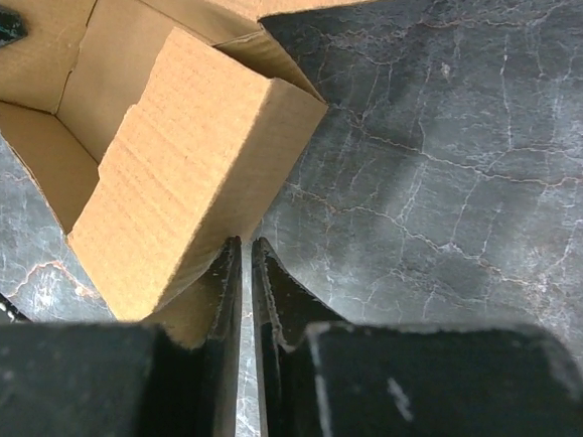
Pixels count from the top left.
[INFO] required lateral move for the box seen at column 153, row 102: left
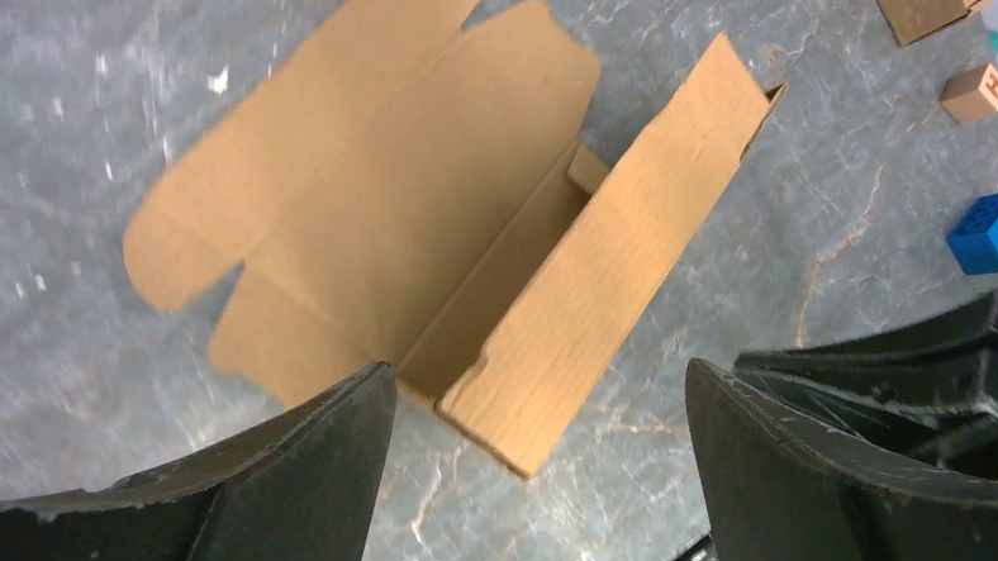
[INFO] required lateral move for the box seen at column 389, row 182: left
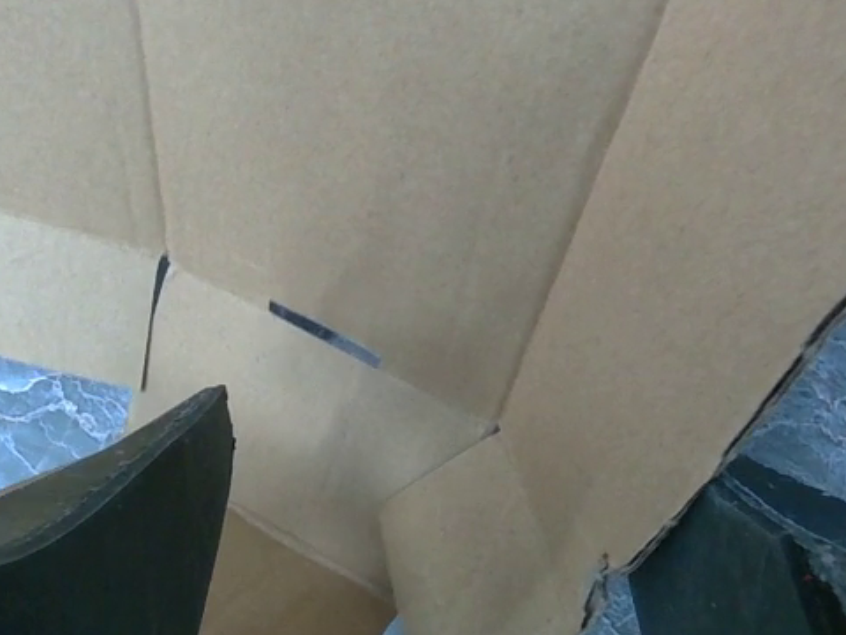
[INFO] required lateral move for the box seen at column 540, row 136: right
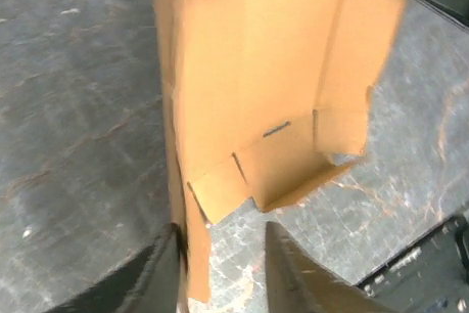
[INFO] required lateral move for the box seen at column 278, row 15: right
